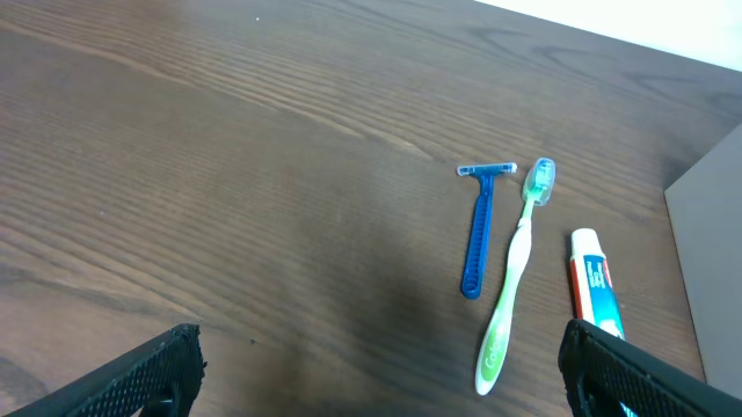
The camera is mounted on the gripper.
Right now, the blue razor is 23 centimeters from the gripper tips.
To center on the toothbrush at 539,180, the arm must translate right.
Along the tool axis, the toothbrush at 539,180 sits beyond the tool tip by 19 centimeters.
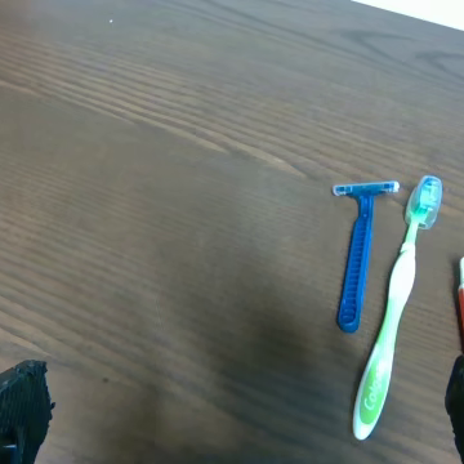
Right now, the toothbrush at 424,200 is 23 centimeters from the gripper tips.
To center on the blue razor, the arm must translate right.
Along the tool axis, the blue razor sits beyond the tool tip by 21 centimeters.
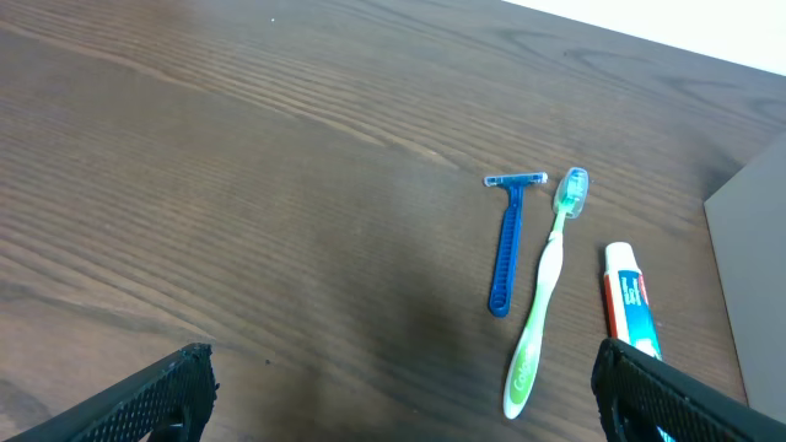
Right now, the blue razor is 23 centimeters from the gripper tips.
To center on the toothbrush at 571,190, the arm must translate right.
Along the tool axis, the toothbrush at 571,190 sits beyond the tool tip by 20 centimeters.
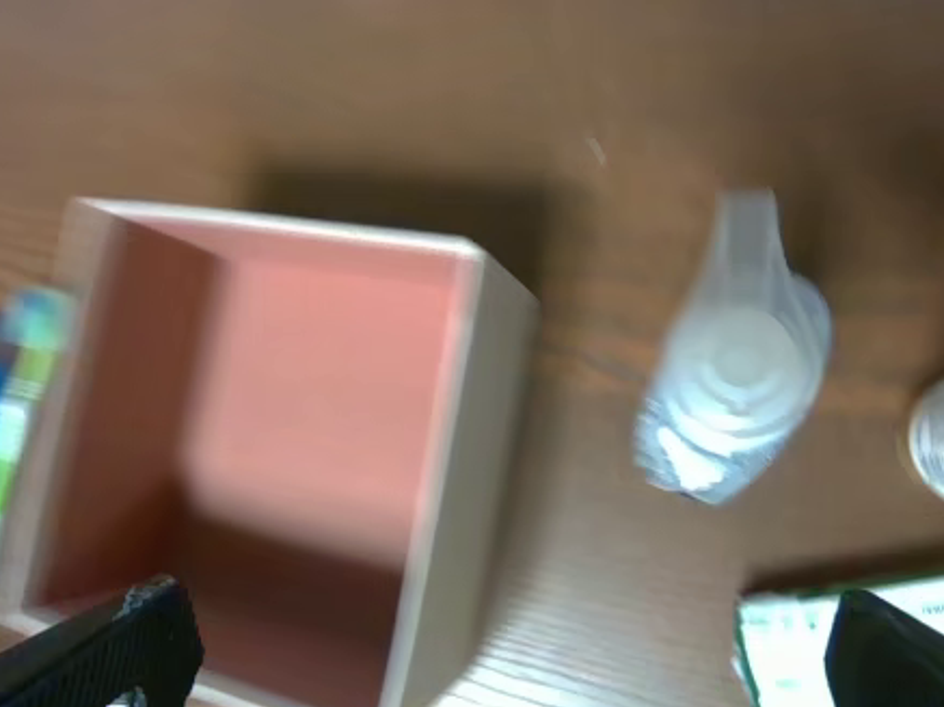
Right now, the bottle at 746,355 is 13 centimeters from the gripper tips.
